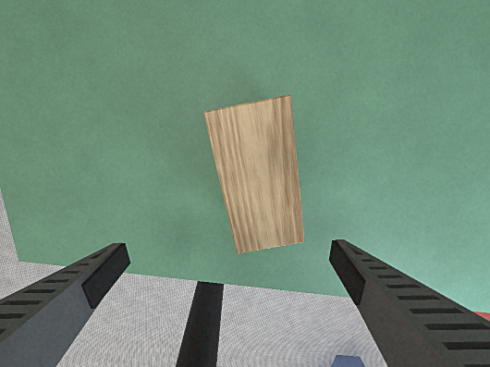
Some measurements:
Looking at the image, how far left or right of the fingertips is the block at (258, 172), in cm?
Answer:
right 1.8 centimeters
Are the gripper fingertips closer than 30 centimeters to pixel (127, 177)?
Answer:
yep
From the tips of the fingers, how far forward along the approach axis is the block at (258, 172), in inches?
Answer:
1.9 inches
